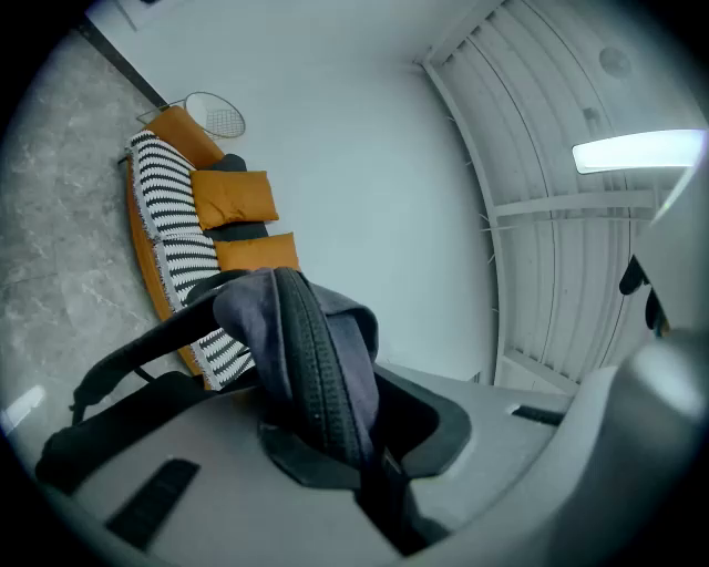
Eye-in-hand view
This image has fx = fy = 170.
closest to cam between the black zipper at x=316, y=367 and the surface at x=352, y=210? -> black zipper at x=316, y=367
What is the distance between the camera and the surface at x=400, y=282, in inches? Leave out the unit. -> 56.8
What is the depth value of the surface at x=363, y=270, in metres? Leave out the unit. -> 1.354
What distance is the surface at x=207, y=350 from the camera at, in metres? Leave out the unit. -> 0.524
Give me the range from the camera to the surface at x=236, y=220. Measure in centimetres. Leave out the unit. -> 89.7
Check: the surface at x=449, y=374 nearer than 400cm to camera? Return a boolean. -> true
